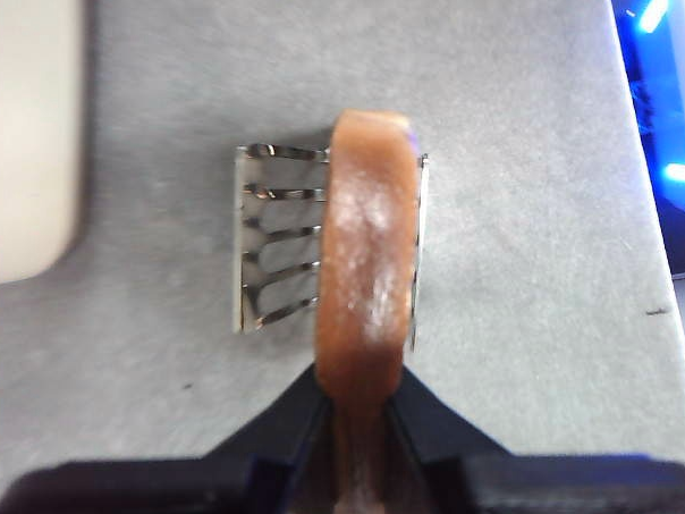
| pixel <135, 202> depth (from camera) (centimeters) | 29 |
| less depth (pixel <407, 382> vs pixel <565, 237>) | pixel <407, 382> |
| pixel <206, 55> depth value (centimeters) | 26 |
| pixel <495, 133> z-depth (centimeters) | 23 |
| camera range to pixel <33, 77> (centimeters) | 24 |
| camera range to pixel <411, 221> (centimeters) | 9 |
| pixel <206, 55> to pixel <565, 237> straight line (centimeters) | 20 |
| pixel <495, 133> to pixel <411, 221> straight line (centimeters) | 16 |
